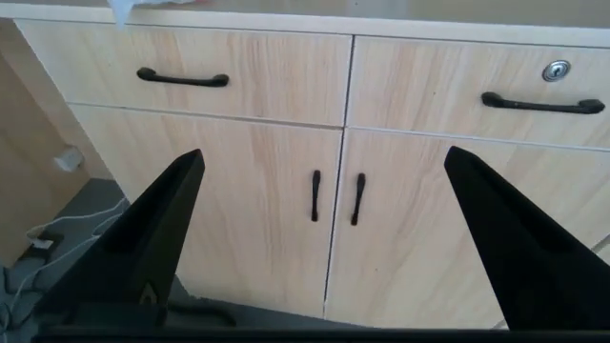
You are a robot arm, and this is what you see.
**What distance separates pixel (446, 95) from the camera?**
33.3 centimetres

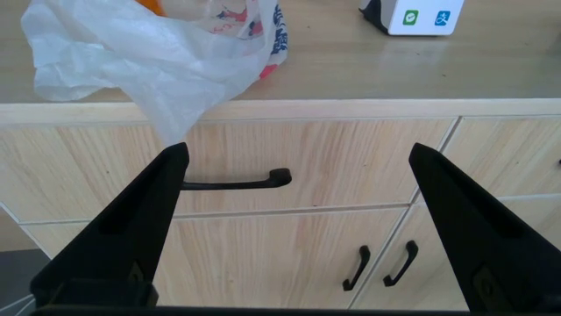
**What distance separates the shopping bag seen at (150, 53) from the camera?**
16.4 centimetres

